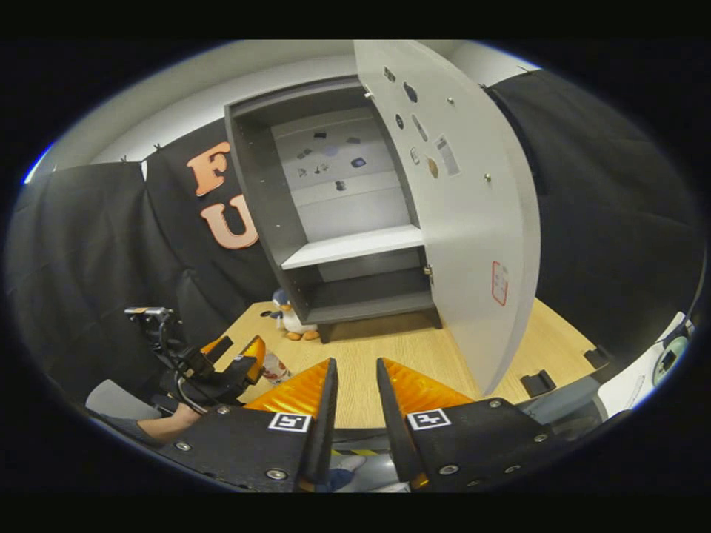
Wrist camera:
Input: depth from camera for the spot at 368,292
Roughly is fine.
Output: about 0.83 m
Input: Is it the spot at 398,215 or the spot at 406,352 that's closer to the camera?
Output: the spot at 406,352
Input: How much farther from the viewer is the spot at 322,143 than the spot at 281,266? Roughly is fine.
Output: about 0.11 m
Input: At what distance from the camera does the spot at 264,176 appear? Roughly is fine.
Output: about 0.61 m
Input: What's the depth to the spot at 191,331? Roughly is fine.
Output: about 1.14 m
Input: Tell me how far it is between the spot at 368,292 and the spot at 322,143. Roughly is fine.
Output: about 0.64 m
